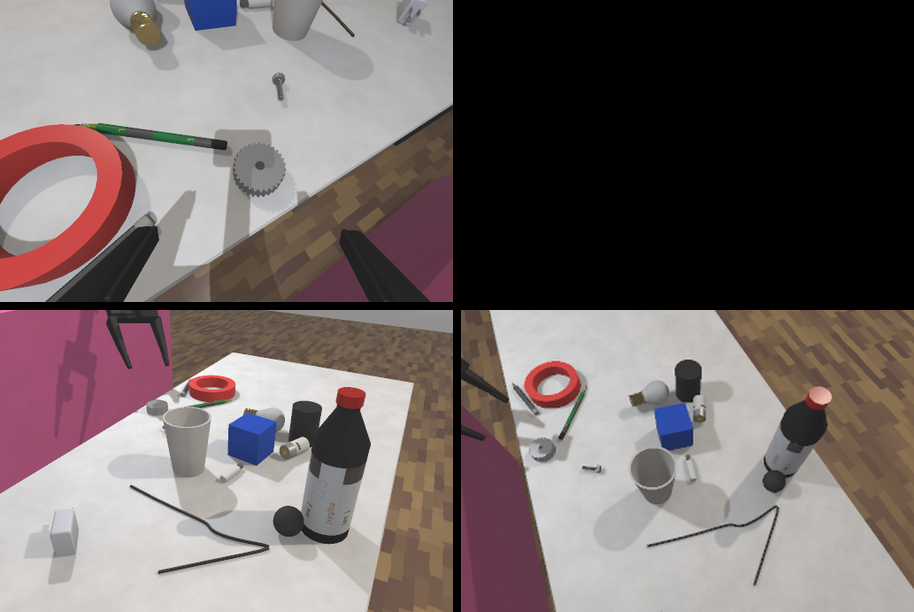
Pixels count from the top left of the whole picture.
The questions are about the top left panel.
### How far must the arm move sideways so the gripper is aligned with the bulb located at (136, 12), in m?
0.13 left

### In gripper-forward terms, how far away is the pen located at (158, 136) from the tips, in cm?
10

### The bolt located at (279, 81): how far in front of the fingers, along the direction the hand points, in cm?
17

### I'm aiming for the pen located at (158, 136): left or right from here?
left

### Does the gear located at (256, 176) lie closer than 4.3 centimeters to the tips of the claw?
no

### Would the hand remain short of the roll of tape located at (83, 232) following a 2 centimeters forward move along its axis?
yes

